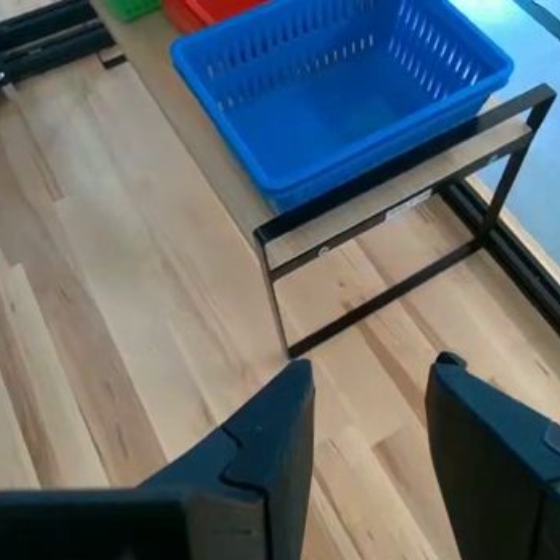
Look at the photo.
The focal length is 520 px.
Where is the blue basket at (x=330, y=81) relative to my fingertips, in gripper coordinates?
0.9 cm left; 6.5 cm up; 28.1 cm forward
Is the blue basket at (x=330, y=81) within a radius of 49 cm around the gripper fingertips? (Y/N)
Y
